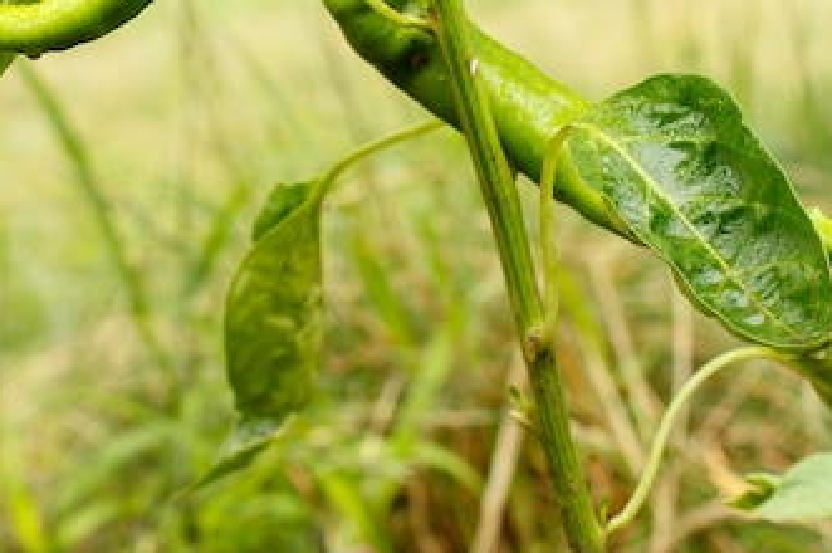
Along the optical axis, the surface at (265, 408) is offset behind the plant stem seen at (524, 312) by 8 cm.
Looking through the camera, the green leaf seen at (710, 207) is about 51 cm away.
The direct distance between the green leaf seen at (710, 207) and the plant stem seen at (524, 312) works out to 5 cm.
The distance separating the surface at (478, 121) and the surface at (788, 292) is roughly 7 cm.
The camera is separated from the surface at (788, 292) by 50 cm.
